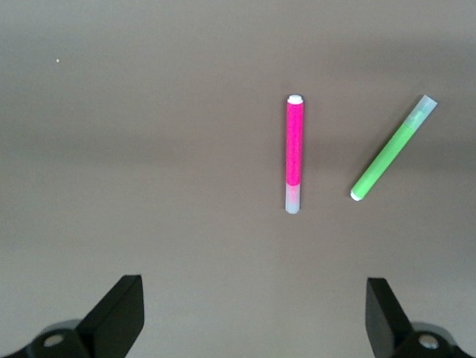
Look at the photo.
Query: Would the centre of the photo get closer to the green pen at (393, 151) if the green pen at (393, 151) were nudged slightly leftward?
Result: yes
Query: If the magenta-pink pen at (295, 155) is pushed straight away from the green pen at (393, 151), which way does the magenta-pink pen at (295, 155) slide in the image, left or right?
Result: left
